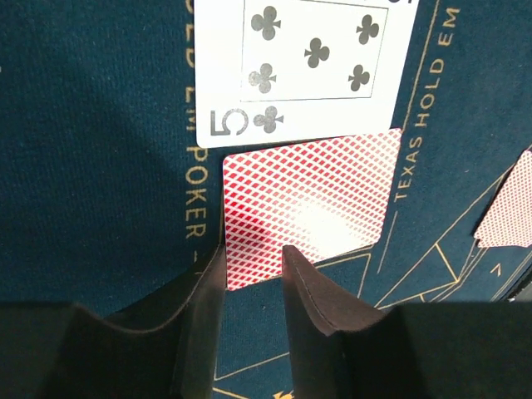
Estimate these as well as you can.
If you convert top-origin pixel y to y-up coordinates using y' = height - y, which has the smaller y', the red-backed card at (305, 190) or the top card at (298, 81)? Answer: the red-backed card
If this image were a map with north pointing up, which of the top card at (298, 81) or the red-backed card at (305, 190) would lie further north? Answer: the top card
